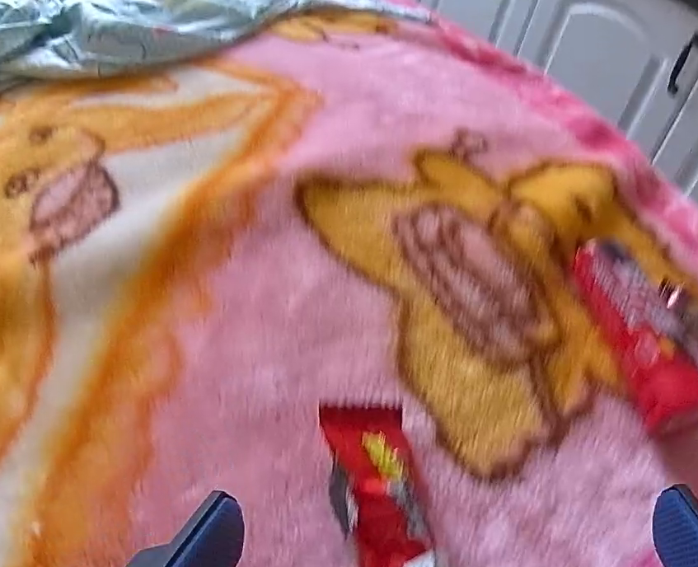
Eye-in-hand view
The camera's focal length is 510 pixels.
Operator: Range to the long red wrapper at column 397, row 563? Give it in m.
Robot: 0.112 metres
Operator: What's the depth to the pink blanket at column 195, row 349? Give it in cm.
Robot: 16.8 centimetres
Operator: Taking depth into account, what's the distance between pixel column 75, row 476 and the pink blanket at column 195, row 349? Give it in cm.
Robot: 6.0 centimetres
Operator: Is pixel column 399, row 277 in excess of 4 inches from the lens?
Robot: Yes
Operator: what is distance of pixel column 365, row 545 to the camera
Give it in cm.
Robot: 11.9 centimetres
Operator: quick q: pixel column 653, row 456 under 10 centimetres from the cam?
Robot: No
